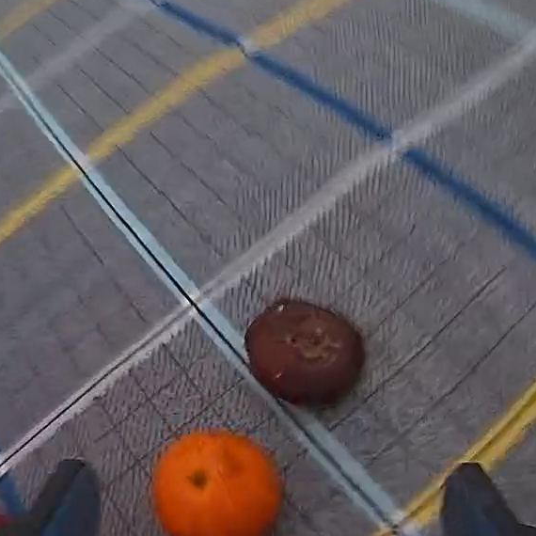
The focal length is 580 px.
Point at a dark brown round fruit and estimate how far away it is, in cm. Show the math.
Pixel: (305, 351)
Edges: (249, 326), (356, 380)
Size in pixels = sqrt((356 - 249)**2 + (380 - 326)**2) = 120 px
Physical size ~ 3.7 cm
Distance = focal length * physical size / size in pixels = 580 * 3.7 / 120 = 17.9 cm
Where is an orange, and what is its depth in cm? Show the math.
Pixel: (216, 491)
Edges: (153, 492), (280, 492)
Size in pixels = 280 - 153 = 127 px
Physical size ~ 3.7 cm
Distance = focal length * physical size / size in pixels = 580 * 3.7 / 127 = 16.9 cm
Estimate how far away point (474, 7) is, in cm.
25.9
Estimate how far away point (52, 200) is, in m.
0.27
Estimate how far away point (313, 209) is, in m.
0.22
